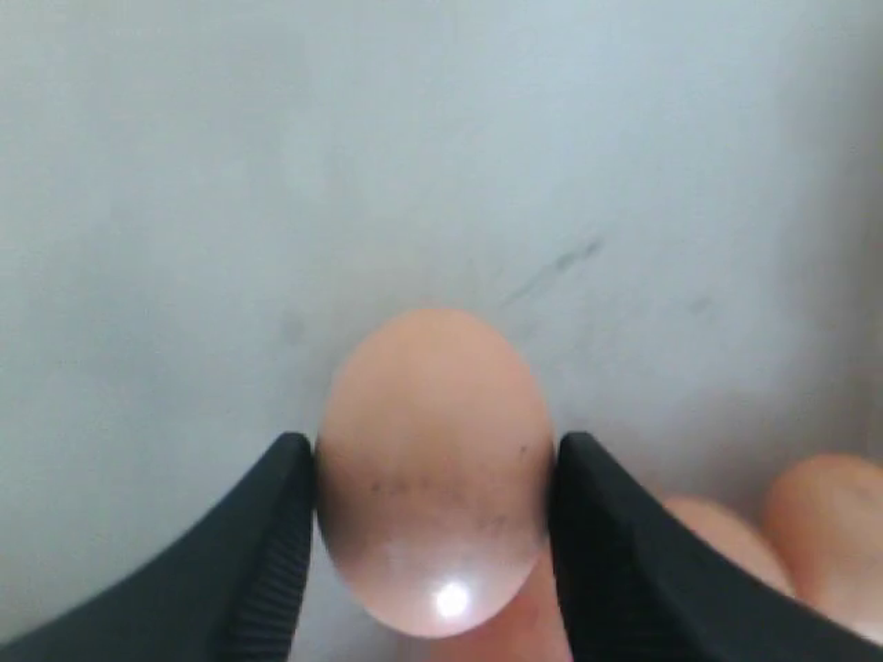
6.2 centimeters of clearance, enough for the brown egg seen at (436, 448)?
Yes.

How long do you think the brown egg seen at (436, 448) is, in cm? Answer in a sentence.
The overall length of the brown egg seen at (436, 448) works out to 5.3 centimeters.

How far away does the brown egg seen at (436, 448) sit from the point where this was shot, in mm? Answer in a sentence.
Relative to the camera, the brown egg seen at (436, 448) sits at a depth of 101 millimeters.

